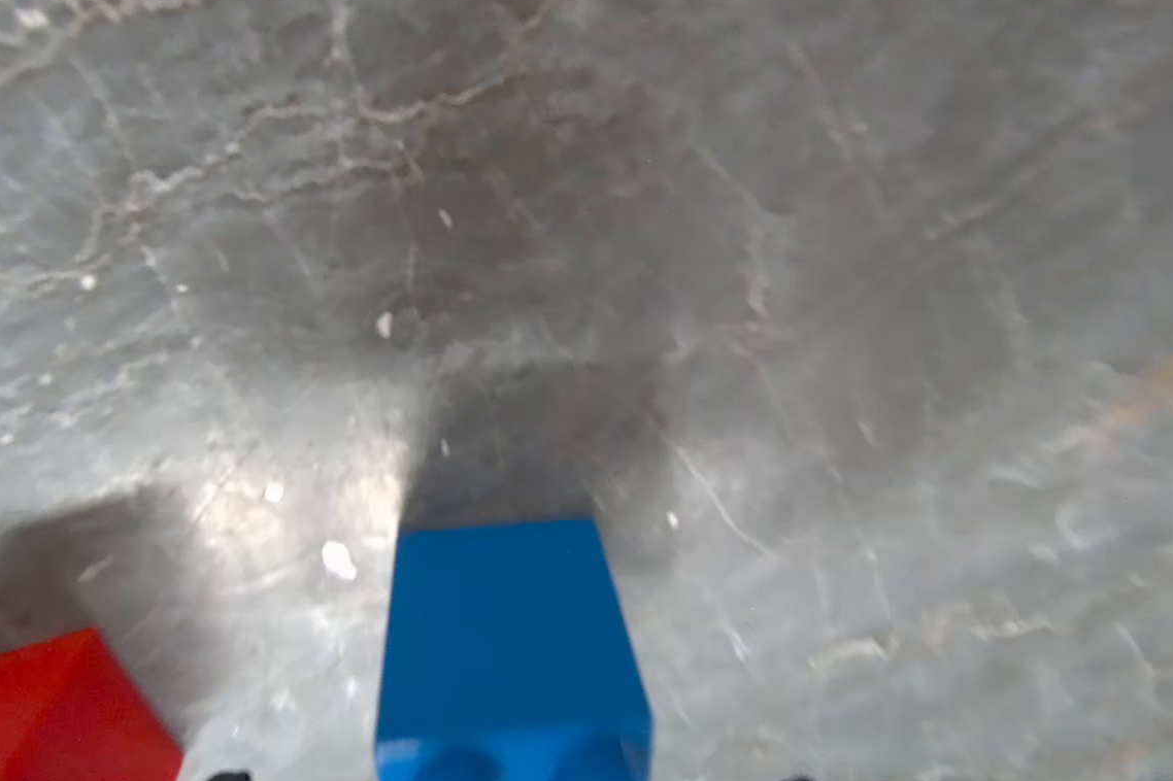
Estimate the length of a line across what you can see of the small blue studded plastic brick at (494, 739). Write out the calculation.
Actual size ≈ 3.1 cm
Edge pixels: (376, 748), (652, 727)
Apparent size = √((652 - 376)² + (748 - 727)²) = 277 px
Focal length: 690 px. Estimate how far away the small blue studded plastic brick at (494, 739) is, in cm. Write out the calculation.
Distance from the camera = focal length × actual size / apparent size = 690 × 3.1 / 277 = 7.7 cm
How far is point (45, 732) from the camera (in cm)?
10.0
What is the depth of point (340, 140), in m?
0.085
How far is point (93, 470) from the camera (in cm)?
10.2
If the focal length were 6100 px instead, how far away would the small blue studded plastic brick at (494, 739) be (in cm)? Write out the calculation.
Distance from the camera = focal length × actual size / apparent size = 6100 × 3.1 / 277 = 68.3 cm
